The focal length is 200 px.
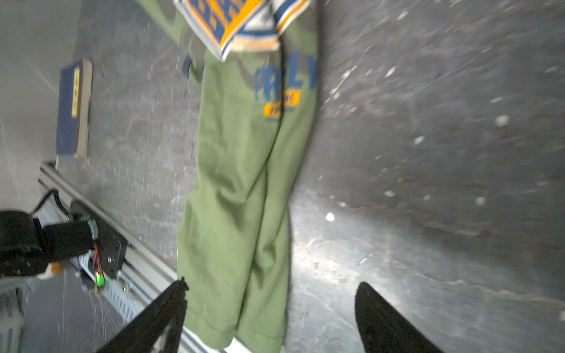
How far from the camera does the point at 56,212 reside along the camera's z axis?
419 millimetres

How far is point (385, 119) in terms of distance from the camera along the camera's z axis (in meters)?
0.18

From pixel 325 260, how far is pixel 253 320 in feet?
0.32

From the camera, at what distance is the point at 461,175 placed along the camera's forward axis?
0.16m

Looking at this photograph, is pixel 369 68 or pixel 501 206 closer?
pixel 501 206

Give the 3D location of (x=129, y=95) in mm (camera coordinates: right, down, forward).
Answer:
(-269, -133, 335)

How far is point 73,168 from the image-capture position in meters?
0.41

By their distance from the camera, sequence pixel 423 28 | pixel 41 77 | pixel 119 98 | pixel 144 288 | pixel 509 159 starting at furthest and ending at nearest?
1. pixel 41 77
2. pixel 119 98
3. pixel 144 288
4. pixel 423 28
5. pixel 509 159

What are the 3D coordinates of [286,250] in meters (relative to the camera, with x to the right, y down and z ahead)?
(0.003, 0.072, 0.209)

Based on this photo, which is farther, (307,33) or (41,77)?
(41,77)

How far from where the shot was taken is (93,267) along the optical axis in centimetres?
34.2

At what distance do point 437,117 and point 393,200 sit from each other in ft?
0.23

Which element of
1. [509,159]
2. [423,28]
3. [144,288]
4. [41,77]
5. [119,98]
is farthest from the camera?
[41,77]

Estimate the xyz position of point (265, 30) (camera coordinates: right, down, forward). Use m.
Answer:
(-0.016, -0.123, 0.179)

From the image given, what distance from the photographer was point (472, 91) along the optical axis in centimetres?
16.1

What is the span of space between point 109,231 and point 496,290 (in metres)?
0.50

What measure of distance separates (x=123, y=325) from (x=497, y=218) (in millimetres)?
495

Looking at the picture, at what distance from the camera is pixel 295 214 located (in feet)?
0.70

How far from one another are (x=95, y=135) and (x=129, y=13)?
223 millimetres

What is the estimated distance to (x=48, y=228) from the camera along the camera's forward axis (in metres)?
0.30

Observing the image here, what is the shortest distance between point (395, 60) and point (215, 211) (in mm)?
212

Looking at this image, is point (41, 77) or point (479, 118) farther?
point (41, 77)

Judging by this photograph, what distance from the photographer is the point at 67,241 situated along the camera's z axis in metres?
0.31
